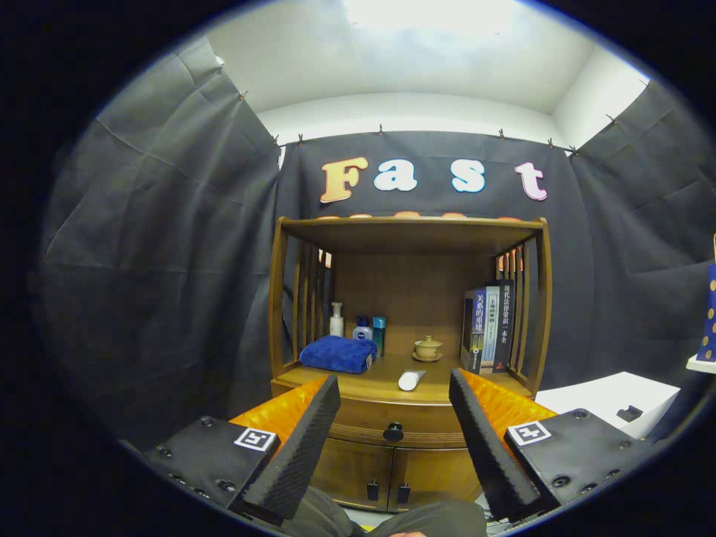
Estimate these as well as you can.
Question: what is distance of the wooden cabinet seen at (409, 298) to the camera
Report lengths in centimetres.
Answer: 81.1 centimetres

Question: Find a folded blue towel. Give the pixel, then the depth in centimetres.
Answer: (338, 353), 60.3 centimetres

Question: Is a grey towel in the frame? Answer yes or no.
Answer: no

